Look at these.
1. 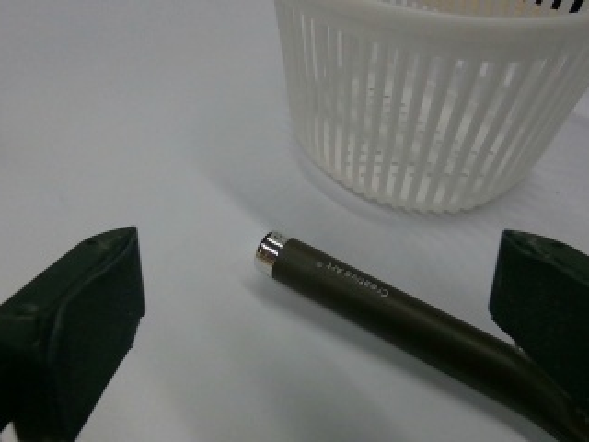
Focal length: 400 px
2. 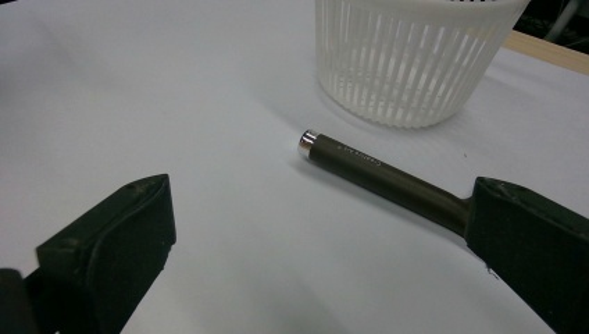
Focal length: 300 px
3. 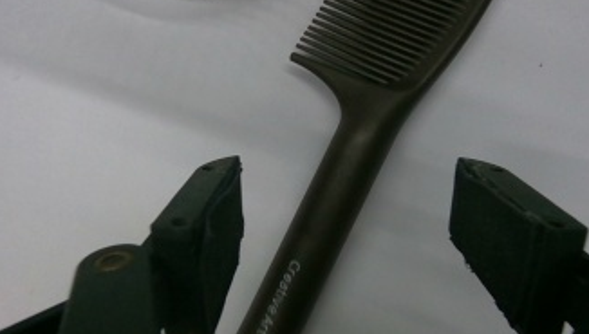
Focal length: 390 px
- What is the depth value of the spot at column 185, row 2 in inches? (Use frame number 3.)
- 5.8 inches
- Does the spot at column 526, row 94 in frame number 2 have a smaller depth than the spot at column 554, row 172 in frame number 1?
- no
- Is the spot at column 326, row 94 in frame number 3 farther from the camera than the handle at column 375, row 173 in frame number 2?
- no
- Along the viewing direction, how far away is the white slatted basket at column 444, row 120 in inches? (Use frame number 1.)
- 5.6 inches
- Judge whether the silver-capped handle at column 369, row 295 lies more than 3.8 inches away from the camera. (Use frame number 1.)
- yes
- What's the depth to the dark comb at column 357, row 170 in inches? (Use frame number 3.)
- 5.0 inches
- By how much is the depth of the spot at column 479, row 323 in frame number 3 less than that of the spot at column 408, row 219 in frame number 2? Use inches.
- 2.0 inches
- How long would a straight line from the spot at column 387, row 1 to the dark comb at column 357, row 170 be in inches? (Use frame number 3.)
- 2.4 inches
